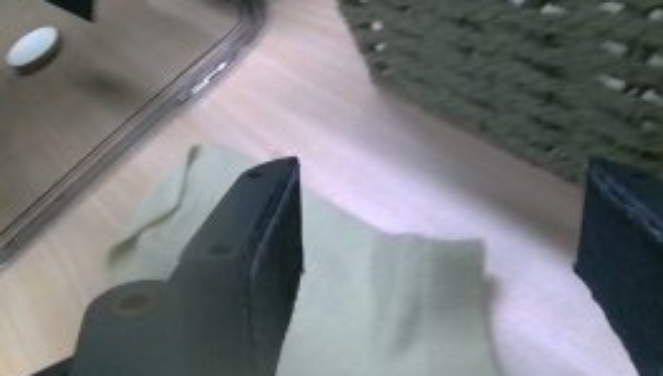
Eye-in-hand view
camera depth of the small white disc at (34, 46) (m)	0.365
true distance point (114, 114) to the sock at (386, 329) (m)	0.197
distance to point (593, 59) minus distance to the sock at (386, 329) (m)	-0.047
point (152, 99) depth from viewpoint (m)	0.289
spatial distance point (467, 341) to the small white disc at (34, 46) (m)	0.336
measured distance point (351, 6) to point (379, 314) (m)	0.109
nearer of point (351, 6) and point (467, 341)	point (467, 341)
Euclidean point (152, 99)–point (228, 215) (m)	0.224
